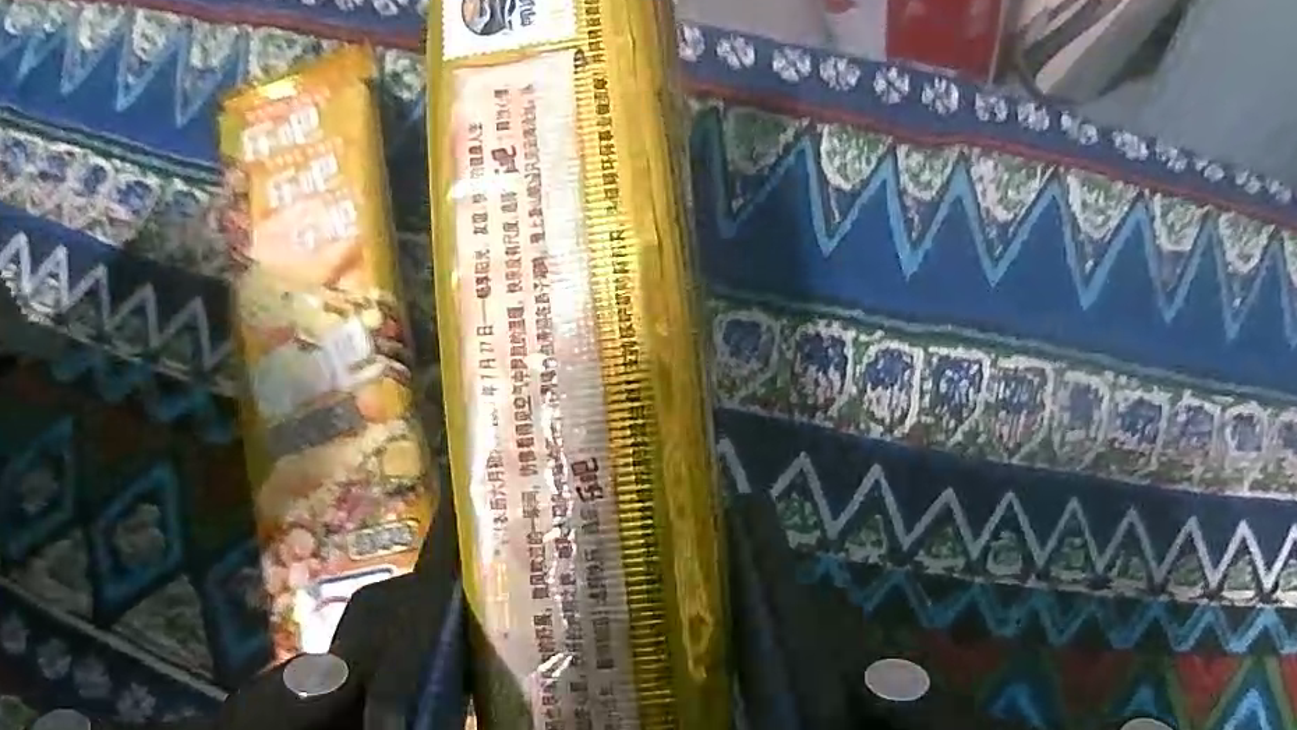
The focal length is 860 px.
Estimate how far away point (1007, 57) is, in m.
0.671
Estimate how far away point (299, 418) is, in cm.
16.8
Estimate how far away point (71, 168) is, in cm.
23.0
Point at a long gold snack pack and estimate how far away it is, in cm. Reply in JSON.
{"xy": [601, 517], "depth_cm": 9.4}
